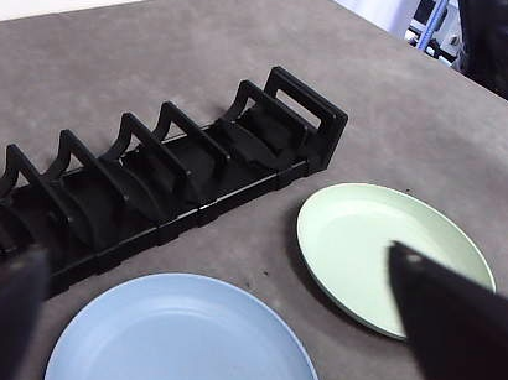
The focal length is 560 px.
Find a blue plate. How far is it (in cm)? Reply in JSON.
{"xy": [179, 359], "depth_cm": 43.7}
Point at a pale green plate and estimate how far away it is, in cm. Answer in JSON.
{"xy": [350, 223], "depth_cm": 60.5}
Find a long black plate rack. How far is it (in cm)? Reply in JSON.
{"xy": [129, 201], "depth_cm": 46.3}
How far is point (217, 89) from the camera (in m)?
0.760
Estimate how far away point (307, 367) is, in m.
0.433
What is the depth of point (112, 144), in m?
0.624
